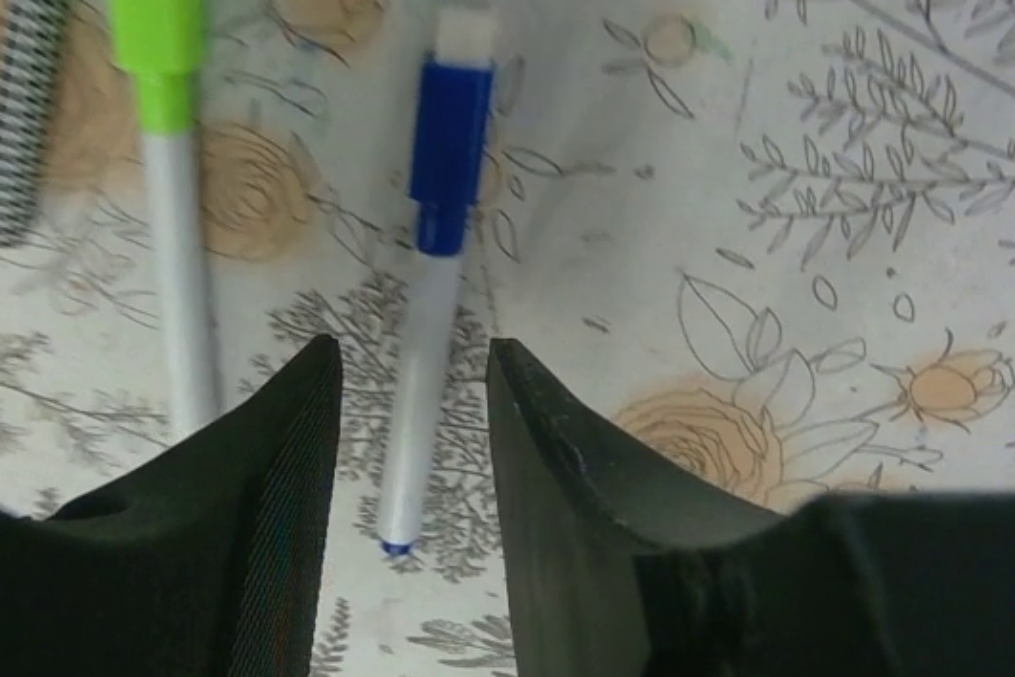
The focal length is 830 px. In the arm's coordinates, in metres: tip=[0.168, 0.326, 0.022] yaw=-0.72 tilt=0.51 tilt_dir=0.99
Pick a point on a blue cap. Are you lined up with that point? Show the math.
Blue cap: pixel (453, 108)
Where the gripper would land: (417, 338)
Gap right in the image ≈ 0.007 m
Gap up in the image ≈ 0.045 m
Image right, in the arm's axes = (cos(yaw), sin(yaw)) = (cos(-0.72), sin(-0.72)) = (0.752, -0.659)
Image up, in the arm's axes = (-sin(yaw), cos(yaw)) = (0.659, 0.752)
Move = gap right × image right + gap up × image up = 0.007 × (0.752, -0.659) + 0.045 × (0.659, 0.752) = (0.035, 0.029) m
Goal = tip + move = (0.168, 0.326) + (0.035, 0.029) = (0.203, 0.355) m
Length of the move = √(0.035² + 0.029²) = 0.045 m
Lined up (within 0.02 m)? 0.045 ≥ 0.02, so no
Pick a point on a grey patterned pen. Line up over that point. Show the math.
Grey patterned pen: pixel (8, 165)
Where the gripper would land: (417, 338)
Gap right in the image ≈ -0.074 m
Gap up in the image ≈ 0.033 m
Image right, in the arm's axes = (cos(yaw), sin(yaw)) = (cos(-0.72), sin(-0.72)) = (0.752, -0.659)
Image up, in the arm's axes = (-sin(yaw), cos(yaw)) = (0.659, 0.752)
Move = gap right × image right + gap up × image up = -0.074 × (0.752, -0.659) + 0.033 × (0.659, 0.752) = (-0.034, 0.074) m
Goal = tip + move = (0.168, 0.326) + (-0.034, 0.074) = (0.134, 0.400) m
Length of the move = √((-0.034)² + 0.074²) = 0.081 m
Already lined up (within 0.02 m)? 0.081 ≥ 0.02, so no
